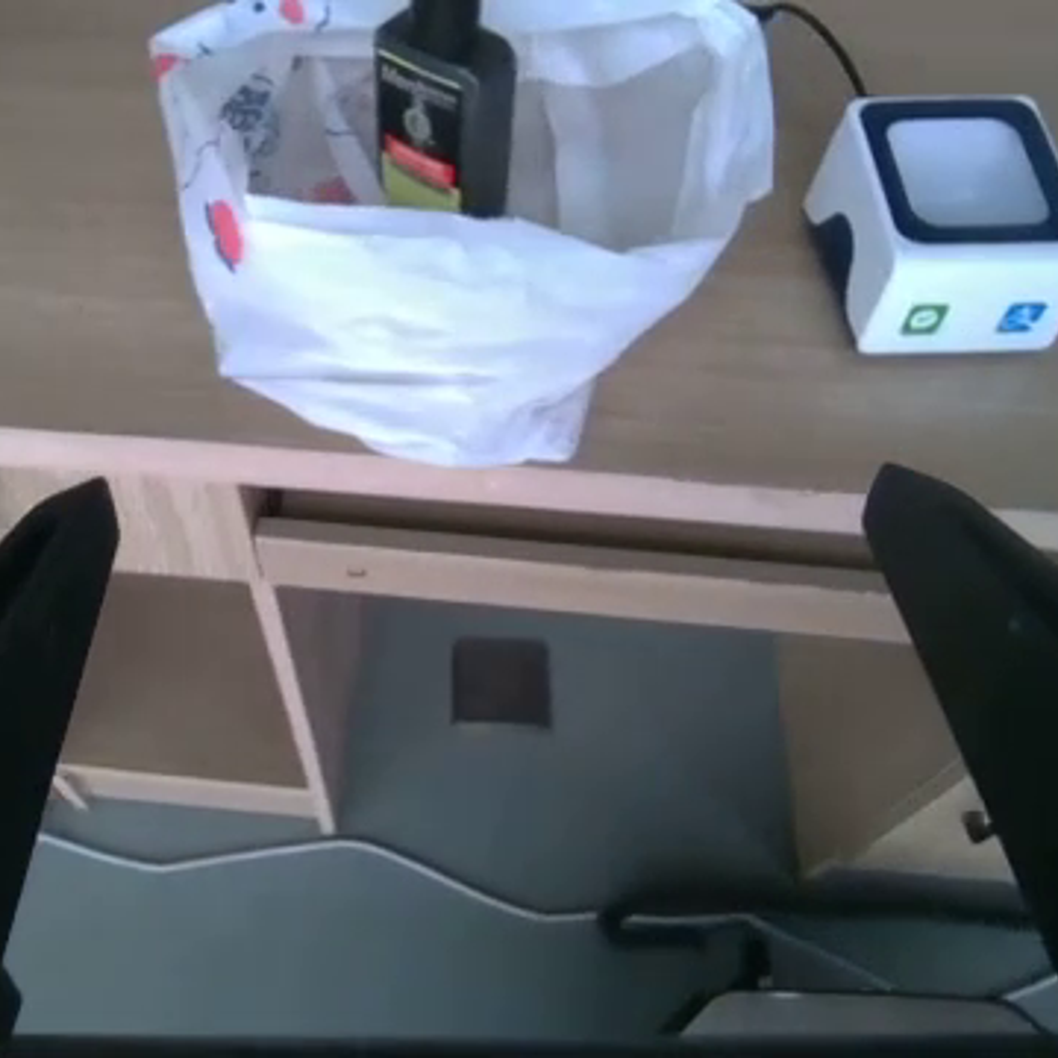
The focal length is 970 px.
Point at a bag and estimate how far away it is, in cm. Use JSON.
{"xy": [430, 295], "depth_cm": 36.3}
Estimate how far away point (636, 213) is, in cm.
48.1
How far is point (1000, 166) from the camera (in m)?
0.432
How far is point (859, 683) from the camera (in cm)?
88.2
